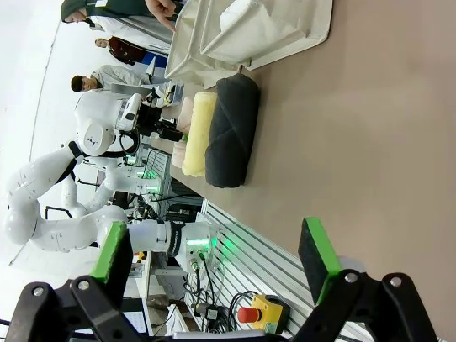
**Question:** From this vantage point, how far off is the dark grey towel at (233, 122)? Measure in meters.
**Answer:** 0.563 m

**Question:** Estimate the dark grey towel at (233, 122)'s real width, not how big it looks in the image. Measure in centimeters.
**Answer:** 8.5 cm

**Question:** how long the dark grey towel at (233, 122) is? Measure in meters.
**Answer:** 0.215 m

